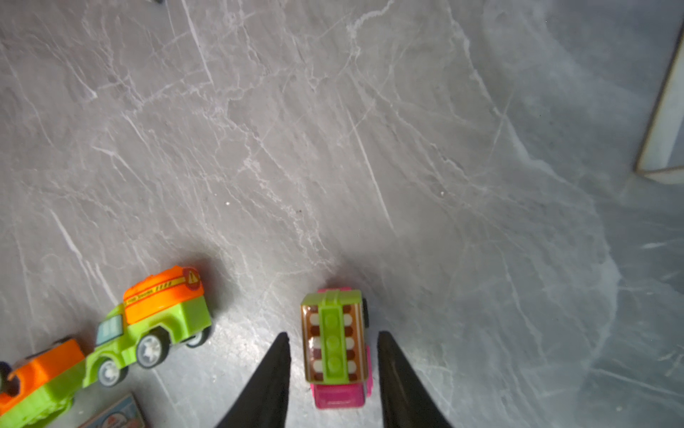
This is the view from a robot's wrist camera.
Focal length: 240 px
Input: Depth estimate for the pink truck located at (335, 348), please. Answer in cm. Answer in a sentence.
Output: In camera coordinates, the pink truck located at (335, 348) has a depth of 9.4 cm.
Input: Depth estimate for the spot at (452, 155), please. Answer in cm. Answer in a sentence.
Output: In camera coordinates, the spot at (452, 155) has a depth of 12.7 cm.
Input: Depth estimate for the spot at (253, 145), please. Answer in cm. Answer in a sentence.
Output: In camera coordinates, the spot at (253, 145) has a depth of 13.3 cm.
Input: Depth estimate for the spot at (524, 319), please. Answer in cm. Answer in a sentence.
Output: In camera coordinates, the spot at (524, 319) has a depth of 12.1 cm.
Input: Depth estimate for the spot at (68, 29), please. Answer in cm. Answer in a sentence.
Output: In camera coordinates, the spot at (68, 29) has a depth of 14.2 cm.
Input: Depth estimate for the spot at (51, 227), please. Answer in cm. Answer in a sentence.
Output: In camera coordinates, the spot at (51, 227) has a depth of 13.7 cm.
